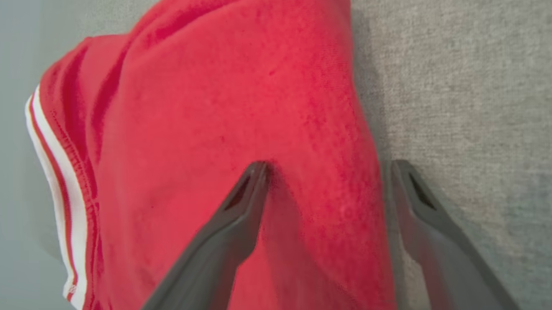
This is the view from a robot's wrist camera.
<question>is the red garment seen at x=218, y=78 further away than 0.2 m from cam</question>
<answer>No</answer>
